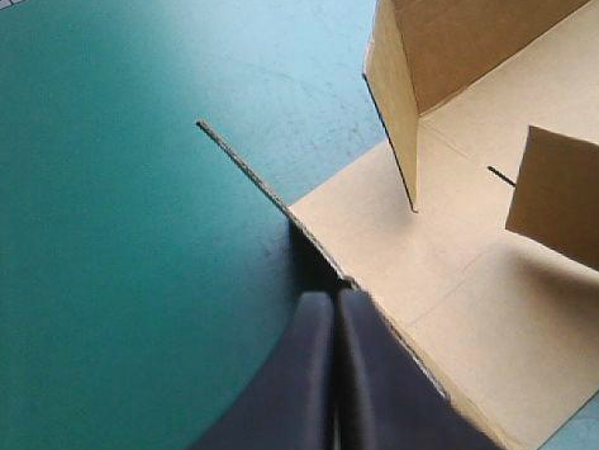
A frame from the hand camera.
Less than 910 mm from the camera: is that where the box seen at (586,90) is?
yes
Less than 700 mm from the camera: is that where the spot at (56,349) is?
yes
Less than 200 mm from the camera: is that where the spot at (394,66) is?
no
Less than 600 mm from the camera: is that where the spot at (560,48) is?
yes
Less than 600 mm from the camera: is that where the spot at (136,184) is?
yes
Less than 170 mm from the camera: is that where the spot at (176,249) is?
no
